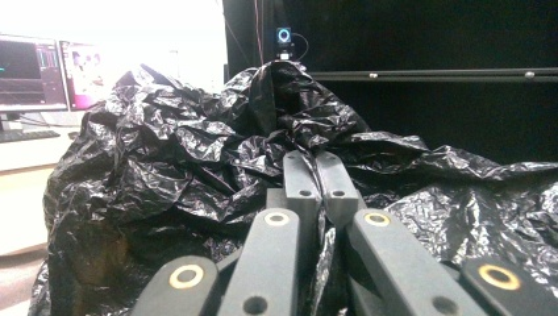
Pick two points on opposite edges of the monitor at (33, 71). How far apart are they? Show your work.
Real size ≈ 34.4 cm
Edges: (33, 38), (33, 111)
Apparent size = 111 − 38 = 73 px
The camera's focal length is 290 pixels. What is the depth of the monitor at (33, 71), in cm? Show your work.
Distance from the camera = focal length × real size ÷ apparent size = 290 × 34.4 ÷ 73 = 136.7 cm
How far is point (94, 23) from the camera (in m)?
1.689
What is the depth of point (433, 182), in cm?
11.2
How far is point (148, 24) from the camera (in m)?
1.812
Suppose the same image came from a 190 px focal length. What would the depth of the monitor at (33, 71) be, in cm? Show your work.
Distance from the camera = focal length × real size ÷ apparent size = 190 × 34.4 ÷ 73 = 89.5 cm
